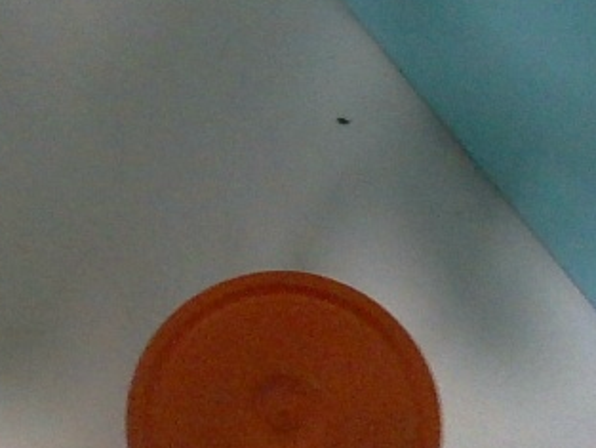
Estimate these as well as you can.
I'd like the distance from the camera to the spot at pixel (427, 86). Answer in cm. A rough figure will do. 23
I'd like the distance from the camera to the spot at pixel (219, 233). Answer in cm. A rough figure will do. 21
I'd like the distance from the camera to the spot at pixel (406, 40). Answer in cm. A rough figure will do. 23
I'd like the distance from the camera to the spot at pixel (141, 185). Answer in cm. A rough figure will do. 21
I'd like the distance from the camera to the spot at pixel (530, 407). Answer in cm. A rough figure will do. 20
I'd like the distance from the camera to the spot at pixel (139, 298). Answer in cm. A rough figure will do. 20
